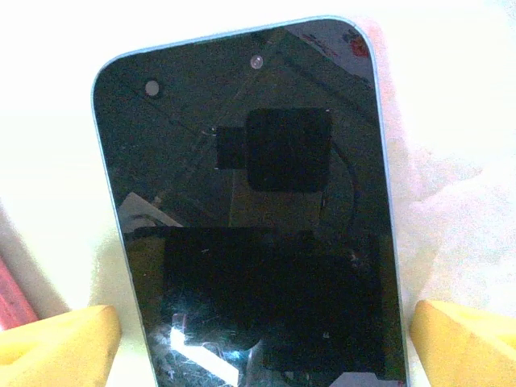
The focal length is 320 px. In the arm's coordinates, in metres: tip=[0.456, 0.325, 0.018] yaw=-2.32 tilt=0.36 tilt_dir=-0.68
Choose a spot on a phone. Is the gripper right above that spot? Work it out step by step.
Phone: at (242, 226)
Spot straight below the gripper: (266, 316)
Offset right in the picture ≈ -0.005 m
Offset up in the picture ≈ 0.028 m
Picture right, in the arm's axes = (cos(yaw), sin(yaw)) = (cos(-2.32), sin(-2.32)) = (-0.681, -0.732)
Picture up, in the arm's axes = (-sin(yaw), cos(yaw)) = (0.732, -0.681)
Move = offset right · picture right + offset up · picture up = -0.005 · (-0.681, -0.732) + 0.028 · (0.732, -0.681) = (0.024, -0.015) m
Goal = tip + move = (0.456, 0.325) + (0.024, -0.015) = (0.480, 0.310) m
Distance to move = √(0.024² + (-0.015)²) = 0.028 m
Lined up (within 0.02 m)? 0.028 ≥ 0.02, so no
